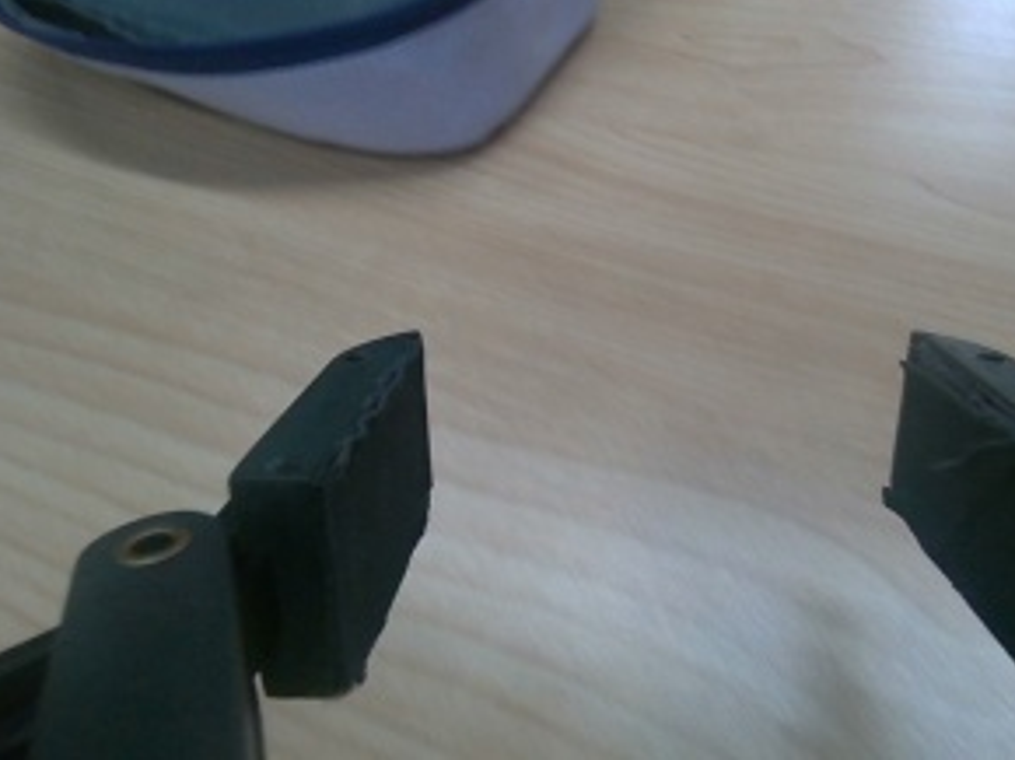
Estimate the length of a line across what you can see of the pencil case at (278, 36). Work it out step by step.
True span ≈ 16.6 cm
Edges: (26, 36), (579, 36)
Span in the image = 579 - 26 = 553 px
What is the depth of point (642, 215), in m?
0.196
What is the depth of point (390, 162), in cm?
21.9
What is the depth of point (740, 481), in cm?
15.1
